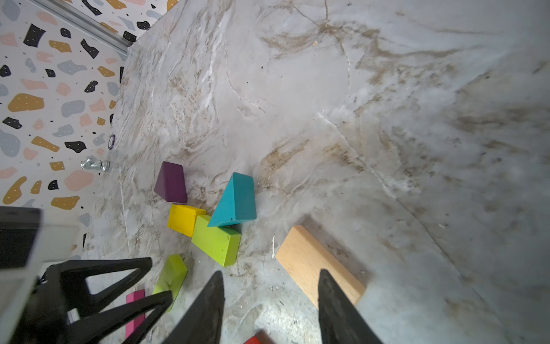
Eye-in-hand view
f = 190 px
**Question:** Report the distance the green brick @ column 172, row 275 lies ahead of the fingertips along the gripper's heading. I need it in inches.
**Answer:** 3.5 inches

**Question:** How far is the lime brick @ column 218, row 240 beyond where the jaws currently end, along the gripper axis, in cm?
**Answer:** 8.1 centimetres

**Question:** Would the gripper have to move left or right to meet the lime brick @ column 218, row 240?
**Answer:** left

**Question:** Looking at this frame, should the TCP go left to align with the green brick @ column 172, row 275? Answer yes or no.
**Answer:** yes

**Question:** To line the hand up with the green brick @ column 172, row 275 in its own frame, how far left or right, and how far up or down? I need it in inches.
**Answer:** left 4.6 inches; down 4.6 inches

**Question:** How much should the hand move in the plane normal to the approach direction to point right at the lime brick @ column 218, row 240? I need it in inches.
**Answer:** left 2.1 inches; down 2.2 inches

